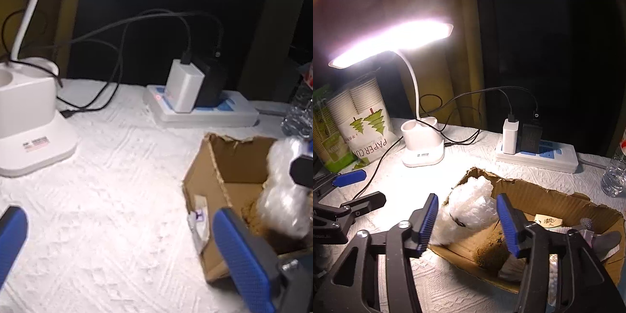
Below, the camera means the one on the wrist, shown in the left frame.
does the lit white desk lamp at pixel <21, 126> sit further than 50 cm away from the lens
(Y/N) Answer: N.
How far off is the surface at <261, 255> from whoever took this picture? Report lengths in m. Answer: 0.082 m.
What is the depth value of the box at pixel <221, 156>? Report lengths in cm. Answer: 26.9 cm.
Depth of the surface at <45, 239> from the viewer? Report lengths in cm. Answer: 18.8 cm.
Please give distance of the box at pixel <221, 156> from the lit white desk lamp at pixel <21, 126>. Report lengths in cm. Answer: 21.1 cm.
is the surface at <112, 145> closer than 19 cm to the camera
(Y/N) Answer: N.
